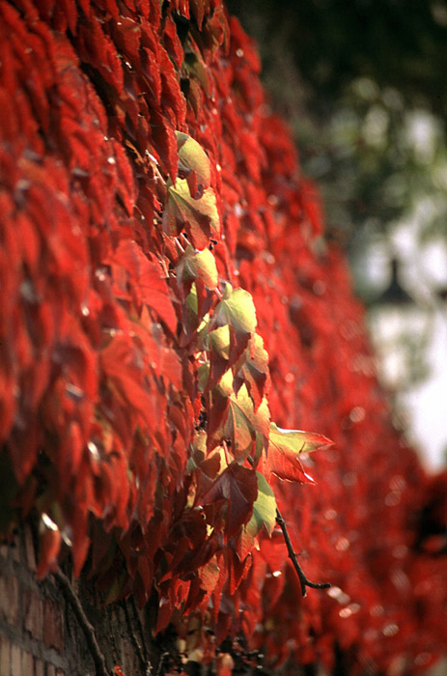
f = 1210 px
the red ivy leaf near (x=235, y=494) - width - 8 cm.
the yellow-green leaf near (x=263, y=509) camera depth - 137 cm.
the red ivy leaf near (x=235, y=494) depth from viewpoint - 133 cm.
